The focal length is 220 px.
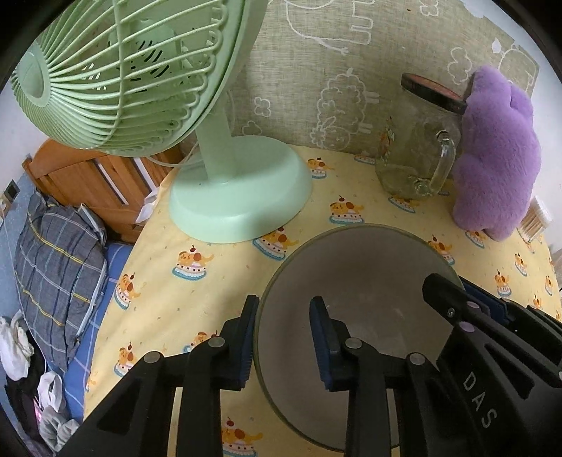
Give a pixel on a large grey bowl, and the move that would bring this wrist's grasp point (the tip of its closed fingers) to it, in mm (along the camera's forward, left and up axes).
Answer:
[369,274], offset (-1, -55, 16)

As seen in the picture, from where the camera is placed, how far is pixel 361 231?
12.2cm

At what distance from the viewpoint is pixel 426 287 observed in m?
0.110

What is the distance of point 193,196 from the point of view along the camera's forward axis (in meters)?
0.218

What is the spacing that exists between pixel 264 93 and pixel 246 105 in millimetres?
32

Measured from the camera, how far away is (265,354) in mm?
92

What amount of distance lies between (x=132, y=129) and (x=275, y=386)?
0.145m

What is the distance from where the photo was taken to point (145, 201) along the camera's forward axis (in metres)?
0.344

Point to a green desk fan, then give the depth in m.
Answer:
[232,183], 0.220 m

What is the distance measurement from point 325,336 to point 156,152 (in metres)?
0.145

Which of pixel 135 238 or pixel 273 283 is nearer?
pixel 273 283

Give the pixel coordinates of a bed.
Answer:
(87, 369)

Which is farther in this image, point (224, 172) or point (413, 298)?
point (224, 172)

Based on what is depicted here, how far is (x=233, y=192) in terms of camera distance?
0.705ft

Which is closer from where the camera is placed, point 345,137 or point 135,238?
point 345,137

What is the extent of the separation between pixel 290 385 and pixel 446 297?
9.4 centimetres

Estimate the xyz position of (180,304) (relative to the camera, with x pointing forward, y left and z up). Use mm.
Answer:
(171, 92, -52)

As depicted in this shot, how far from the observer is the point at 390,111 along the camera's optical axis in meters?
0.181

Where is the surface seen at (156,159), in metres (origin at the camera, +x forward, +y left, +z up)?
(0.306, 0.221, 0.150)

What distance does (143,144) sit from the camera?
10.1cm
